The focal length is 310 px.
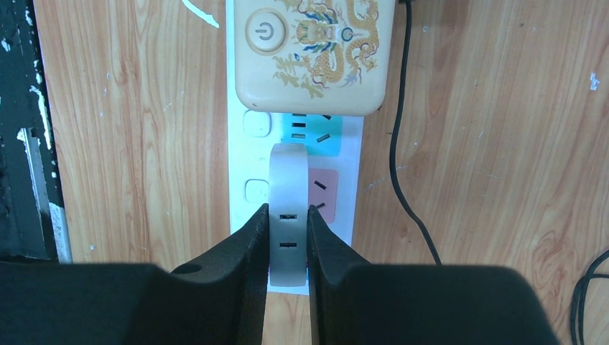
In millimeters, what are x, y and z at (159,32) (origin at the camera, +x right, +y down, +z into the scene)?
(-92, -89, 198)

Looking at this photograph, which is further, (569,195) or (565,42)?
(569,195)

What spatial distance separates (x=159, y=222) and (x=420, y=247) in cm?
19.6

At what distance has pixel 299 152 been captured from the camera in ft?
0.455

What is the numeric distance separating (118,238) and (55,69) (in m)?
0.130

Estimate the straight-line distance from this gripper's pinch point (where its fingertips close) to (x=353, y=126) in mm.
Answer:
59

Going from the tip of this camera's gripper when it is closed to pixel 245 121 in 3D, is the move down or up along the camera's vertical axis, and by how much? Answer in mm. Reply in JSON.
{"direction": "up", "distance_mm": 47}

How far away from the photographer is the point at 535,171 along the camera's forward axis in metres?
0.199

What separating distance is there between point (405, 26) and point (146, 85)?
17.1cm

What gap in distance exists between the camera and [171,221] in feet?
0.772

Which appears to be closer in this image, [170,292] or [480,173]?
[170,292]

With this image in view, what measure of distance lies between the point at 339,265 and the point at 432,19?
167 mm

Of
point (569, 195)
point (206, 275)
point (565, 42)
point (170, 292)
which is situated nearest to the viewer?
point (170, 292)

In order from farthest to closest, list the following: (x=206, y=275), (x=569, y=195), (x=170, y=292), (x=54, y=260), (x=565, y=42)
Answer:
(x=54, y=260), (x=569, y=195), (x=565, y=42), (x=206, y=275), (x=170, y=292)

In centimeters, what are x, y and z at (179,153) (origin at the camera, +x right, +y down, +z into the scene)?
(-8.7, -1.2, 21.9)

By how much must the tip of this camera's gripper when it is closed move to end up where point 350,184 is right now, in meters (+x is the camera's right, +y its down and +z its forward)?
(0.034, -0.012, 0.028)

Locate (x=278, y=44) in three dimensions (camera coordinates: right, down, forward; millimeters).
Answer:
(-8, -45, 109)

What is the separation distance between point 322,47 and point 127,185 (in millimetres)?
192

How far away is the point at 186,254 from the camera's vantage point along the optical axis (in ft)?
0.796

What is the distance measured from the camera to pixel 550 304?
8.81 inches

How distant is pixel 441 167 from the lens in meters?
0.204

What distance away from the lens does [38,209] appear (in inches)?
9.65

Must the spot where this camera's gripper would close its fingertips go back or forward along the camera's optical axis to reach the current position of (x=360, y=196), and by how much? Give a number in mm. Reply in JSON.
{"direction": "forward", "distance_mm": 66}

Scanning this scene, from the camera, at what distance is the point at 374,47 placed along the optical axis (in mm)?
107

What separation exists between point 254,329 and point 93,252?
0.745 ft

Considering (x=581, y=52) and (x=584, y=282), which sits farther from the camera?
(x=584, y=282)

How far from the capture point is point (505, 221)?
0.690 ft
